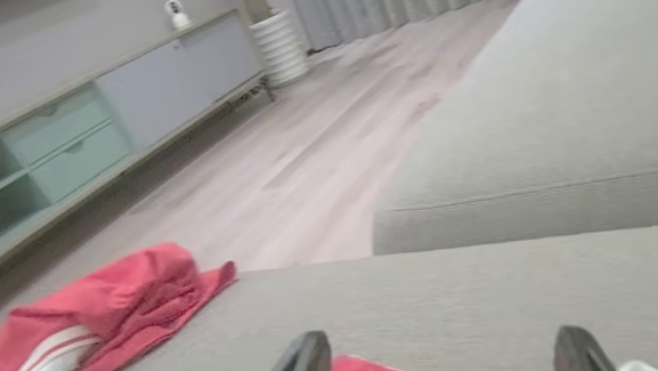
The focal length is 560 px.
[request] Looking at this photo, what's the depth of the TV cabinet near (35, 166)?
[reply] 90.7 inches
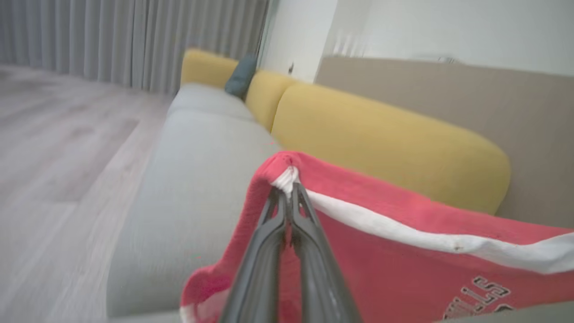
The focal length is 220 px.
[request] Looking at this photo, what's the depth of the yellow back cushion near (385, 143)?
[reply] 24.6 inches
